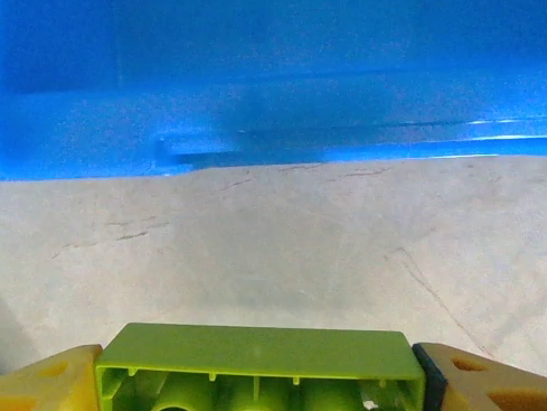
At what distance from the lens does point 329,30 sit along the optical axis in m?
0.120

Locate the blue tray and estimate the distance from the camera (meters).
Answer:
(258, 82), 0.072 meters

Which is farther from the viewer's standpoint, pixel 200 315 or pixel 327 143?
pixel 200 315

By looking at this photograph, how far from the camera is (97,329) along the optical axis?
0.138 m

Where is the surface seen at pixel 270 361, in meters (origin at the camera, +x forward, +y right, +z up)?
(0.081, -0.001, -0.029)

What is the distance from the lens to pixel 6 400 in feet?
0.223

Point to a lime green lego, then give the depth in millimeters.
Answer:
[258, 401], 80 millimeters

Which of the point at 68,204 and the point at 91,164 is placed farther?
the point at 68,204

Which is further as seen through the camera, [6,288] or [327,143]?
[6,288]

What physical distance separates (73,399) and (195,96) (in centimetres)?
5.2

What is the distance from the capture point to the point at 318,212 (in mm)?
130

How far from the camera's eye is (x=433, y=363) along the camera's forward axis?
0.081 metres

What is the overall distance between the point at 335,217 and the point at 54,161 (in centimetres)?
8.0

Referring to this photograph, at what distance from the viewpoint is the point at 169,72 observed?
0.122 m

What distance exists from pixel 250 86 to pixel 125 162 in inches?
0.97

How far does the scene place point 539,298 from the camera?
131 mm

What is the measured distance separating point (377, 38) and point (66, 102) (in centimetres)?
8.4

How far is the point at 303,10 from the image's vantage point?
12.0 centimetres

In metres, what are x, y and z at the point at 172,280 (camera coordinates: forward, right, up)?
(0.135, -0.031, -0.023)
